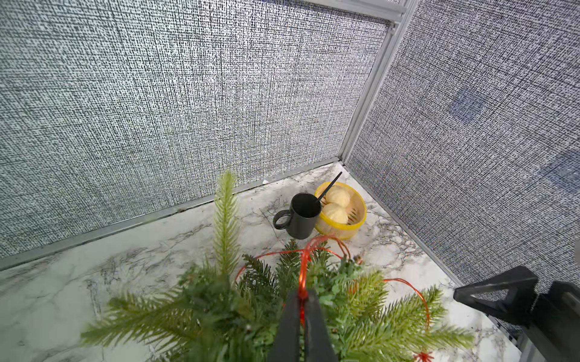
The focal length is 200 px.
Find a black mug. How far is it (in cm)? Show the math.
Pixel: (303, 220)
Edges: (288, 233), (308, 193)
Size in pixels = √((308 - 288)² + (233 - 193)²) = 45 px
Actual size ≈ 11.4 cm
Depth = focal length · actual size / size in pixels = 200 · 11.4 / 45 = 50.7 cm
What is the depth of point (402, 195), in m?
0.717
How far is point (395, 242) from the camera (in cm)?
61.8
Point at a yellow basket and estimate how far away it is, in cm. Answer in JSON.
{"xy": [327, 227], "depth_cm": 55.5}
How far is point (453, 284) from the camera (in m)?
0.569
